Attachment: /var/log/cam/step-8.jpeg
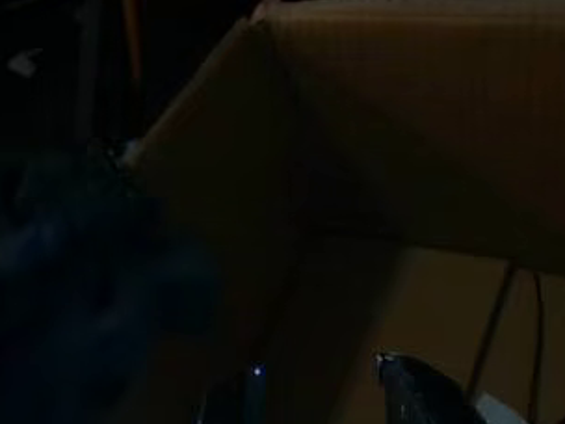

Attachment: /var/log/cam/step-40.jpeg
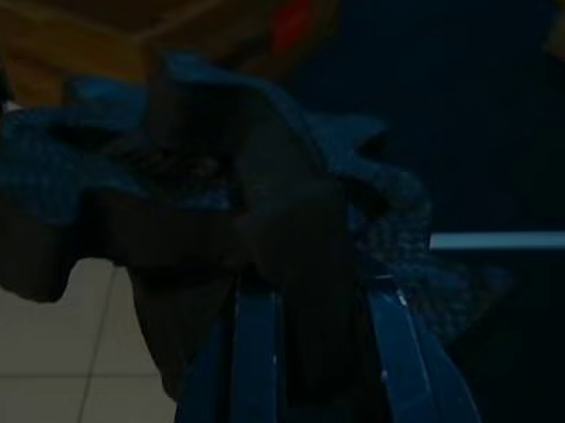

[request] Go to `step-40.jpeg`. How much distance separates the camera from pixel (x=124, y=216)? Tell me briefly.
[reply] Roughly 11 cm from the viewpoint.
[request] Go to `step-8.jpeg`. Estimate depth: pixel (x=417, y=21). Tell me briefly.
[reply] Pixel (x=417, y=21) sits about 39 cm away.
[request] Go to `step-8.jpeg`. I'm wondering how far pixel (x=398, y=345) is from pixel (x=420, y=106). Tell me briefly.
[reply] 14 cm or so.
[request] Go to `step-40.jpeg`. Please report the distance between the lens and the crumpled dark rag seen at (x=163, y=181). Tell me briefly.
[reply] 11 cm.
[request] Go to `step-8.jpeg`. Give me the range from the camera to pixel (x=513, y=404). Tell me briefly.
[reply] The camera is 42 cm from pixel (x=513, y=404).
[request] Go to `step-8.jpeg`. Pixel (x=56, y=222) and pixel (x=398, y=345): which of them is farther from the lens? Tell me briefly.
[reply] Pixel (x=398, y=345) lies farther out.
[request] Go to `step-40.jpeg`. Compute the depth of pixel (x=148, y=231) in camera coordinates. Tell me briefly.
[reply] 11 cm, roughly.
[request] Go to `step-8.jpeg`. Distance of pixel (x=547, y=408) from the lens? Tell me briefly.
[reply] Close to 41 cm.
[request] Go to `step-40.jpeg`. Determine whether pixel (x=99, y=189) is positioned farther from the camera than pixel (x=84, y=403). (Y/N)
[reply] N.
